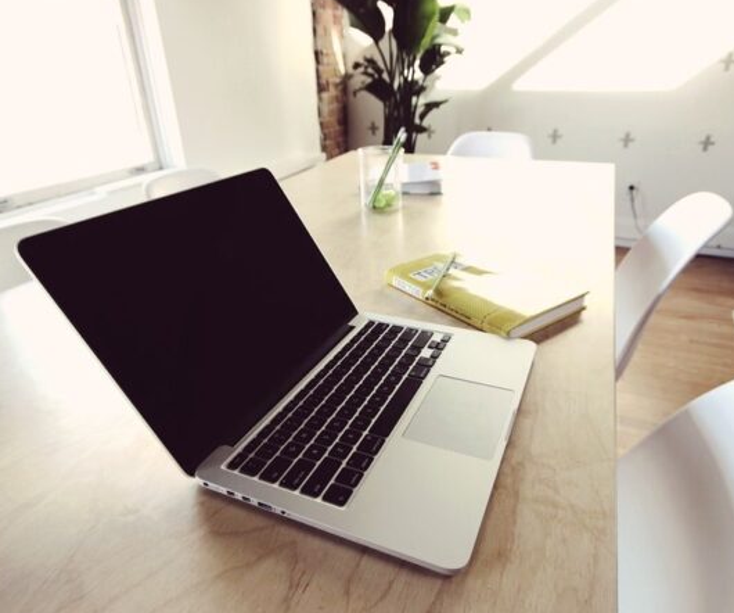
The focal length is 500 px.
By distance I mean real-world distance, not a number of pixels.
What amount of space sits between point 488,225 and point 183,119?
64.1 inches

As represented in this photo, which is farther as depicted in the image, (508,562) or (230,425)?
(230,425)

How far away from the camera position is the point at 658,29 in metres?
2.56

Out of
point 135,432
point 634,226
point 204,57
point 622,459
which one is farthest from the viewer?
point 634,226

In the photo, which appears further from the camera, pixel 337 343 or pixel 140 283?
pixel 337 343

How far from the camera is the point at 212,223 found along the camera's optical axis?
0.57m

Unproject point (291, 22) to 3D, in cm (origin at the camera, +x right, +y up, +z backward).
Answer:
(-41, 153, -276)

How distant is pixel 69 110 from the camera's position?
6.40 feet

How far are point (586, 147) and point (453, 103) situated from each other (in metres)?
0.85

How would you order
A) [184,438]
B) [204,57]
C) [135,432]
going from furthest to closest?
[204,57] > [135,432] > [184,438]

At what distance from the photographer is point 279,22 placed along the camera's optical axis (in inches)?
105

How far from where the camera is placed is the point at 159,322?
47cm

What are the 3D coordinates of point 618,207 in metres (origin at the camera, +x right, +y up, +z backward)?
(1.52, 0.60, -3.00)

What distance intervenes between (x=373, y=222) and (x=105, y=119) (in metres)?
1.52

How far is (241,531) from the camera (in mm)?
412

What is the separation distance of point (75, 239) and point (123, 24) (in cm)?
206

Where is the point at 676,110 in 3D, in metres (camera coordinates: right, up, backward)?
(1.67, 1.06, -2.67)

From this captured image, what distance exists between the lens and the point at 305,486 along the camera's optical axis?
1.39 ft

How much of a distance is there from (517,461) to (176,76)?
219cm

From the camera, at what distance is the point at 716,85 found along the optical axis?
101 inches

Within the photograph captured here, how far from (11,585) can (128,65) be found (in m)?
2.22

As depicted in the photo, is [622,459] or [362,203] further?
[362,203]

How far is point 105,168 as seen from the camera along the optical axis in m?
2.11
